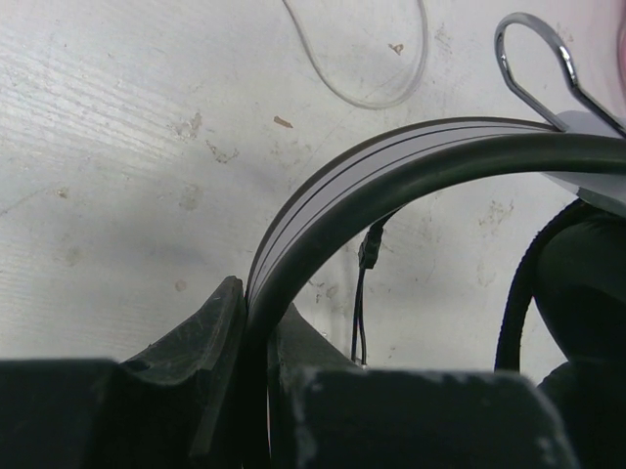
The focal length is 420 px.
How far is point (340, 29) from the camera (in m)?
0.249
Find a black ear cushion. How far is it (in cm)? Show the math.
Pixel: (611, 271)
Endpoints: (611, 219), (611, 412)
Size in pixels = 412 − 219 = 193 px
Physical size ≈ 5.4 cm
Depth = focal length × physical size / size in pixels = 420 × 5.4 / 193 = 11.8 cm
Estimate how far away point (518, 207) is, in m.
0.335
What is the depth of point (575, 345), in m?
0.127
